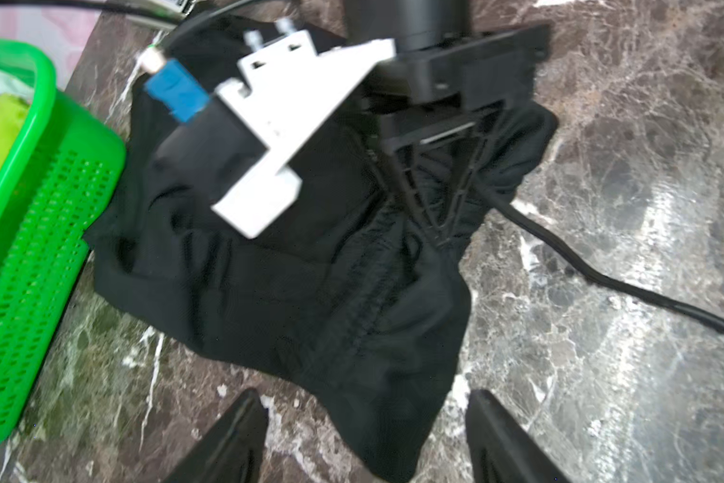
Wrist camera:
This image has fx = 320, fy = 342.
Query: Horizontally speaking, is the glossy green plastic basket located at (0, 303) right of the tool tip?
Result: no
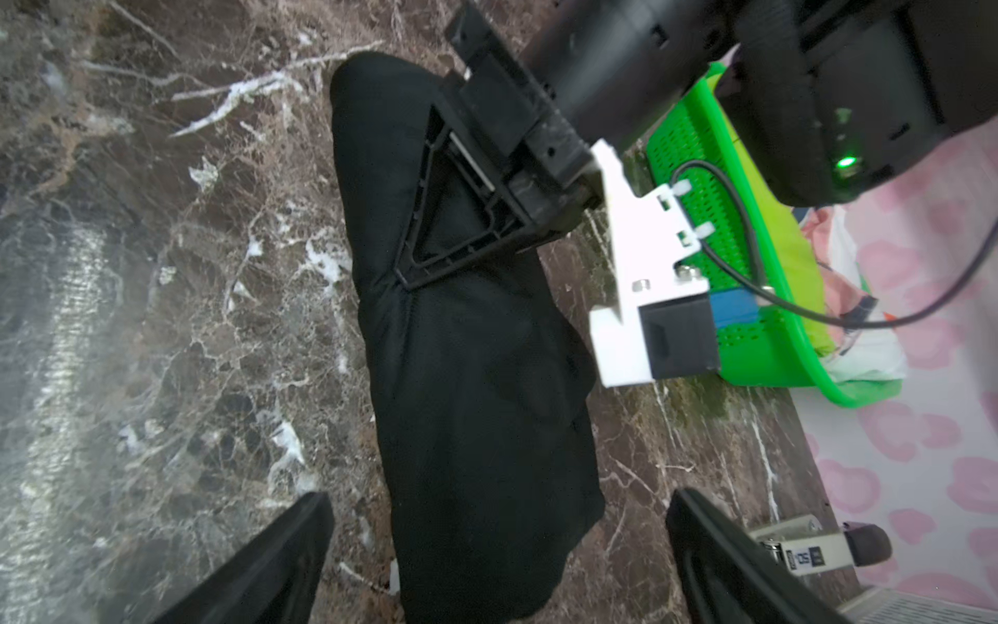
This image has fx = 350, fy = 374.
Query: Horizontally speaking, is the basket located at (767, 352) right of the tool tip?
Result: yes
